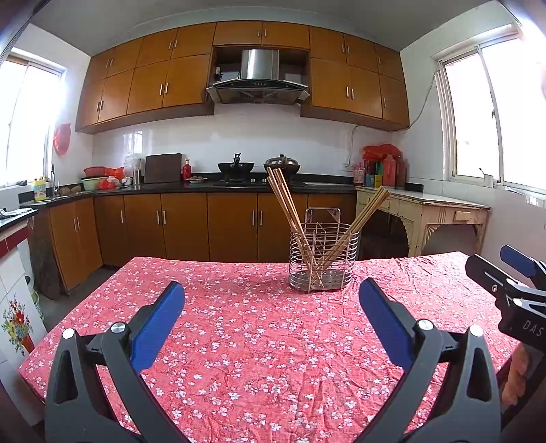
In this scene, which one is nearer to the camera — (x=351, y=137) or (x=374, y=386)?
(x=374, y=386)

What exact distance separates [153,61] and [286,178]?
1772 millimetres

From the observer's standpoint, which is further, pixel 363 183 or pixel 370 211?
pixel 363 183

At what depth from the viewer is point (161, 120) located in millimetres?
1821

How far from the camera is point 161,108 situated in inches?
58.15

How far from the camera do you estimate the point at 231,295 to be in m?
0.40

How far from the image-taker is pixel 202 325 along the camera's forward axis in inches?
11.90

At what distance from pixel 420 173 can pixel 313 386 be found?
2.12 m

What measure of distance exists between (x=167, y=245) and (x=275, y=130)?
57.85 inches

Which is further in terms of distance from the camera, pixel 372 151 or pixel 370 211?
pixel 372 151

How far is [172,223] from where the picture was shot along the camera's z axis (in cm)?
150.3

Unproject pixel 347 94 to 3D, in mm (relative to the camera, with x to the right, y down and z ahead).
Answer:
(681, -1161, 1580)

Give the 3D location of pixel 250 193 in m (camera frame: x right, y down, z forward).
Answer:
(-0.158, -0.206, 1.512)

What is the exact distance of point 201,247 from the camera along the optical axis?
1572mm

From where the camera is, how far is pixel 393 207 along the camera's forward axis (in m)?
1.05

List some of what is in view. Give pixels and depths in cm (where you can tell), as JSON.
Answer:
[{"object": "red flowered tablecloth", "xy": [259, 341], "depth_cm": 27.8}, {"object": "wire utensil holder", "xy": [324, 260]}, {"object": "dark counter", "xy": [205, 185], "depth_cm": 155.4}, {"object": "cream side table", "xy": [423, 211], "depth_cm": 80.5}]

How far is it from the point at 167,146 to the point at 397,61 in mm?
2697

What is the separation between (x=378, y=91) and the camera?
1.59 meters
